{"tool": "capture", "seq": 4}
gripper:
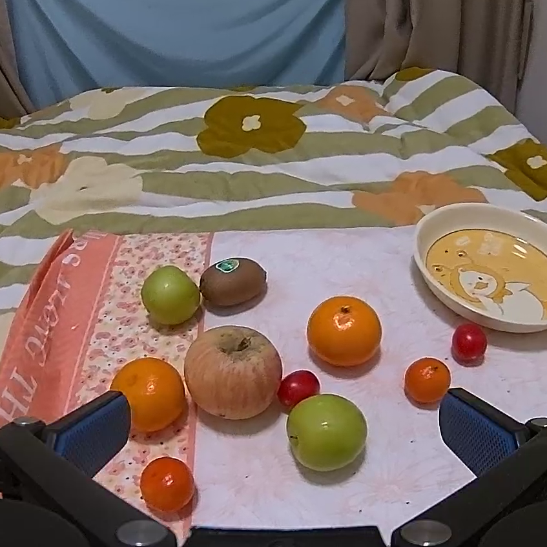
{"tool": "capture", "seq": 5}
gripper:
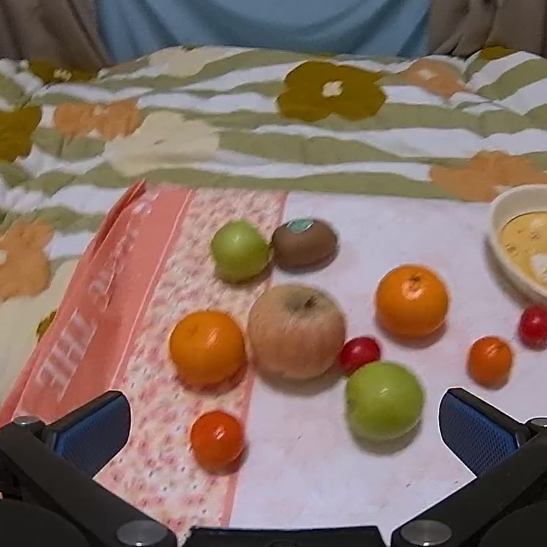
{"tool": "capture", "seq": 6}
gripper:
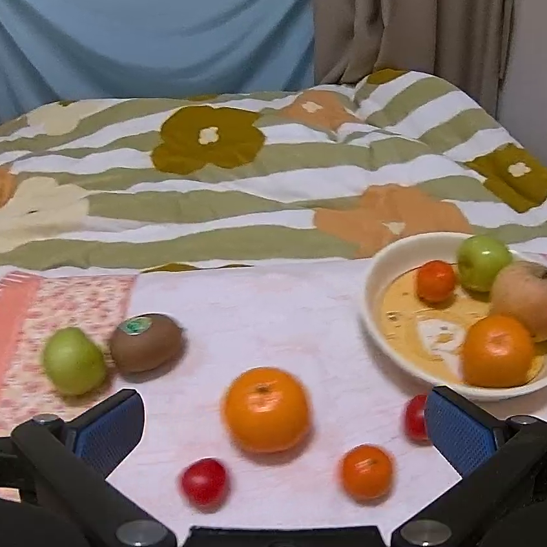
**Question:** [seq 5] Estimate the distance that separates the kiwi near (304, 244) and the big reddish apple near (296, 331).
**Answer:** 0.128 metres.

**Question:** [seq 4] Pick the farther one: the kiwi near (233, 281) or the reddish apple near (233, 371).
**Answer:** The kiwi.

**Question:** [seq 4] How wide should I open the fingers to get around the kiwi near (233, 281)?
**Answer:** 0.063 metres.

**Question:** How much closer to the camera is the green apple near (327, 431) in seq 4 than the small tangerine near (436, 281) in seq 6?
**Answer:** 0.103 metres.

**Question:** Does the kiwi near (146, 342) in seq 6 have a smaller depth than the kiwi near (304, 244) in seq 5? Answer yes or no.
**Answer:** Yes.

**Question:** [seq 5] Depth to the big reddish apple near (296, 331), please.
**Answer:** 0.325 metres.

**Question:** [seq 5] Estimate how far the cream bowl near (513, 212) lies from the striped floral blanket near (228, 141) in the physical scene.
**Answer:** 0.633 metres.

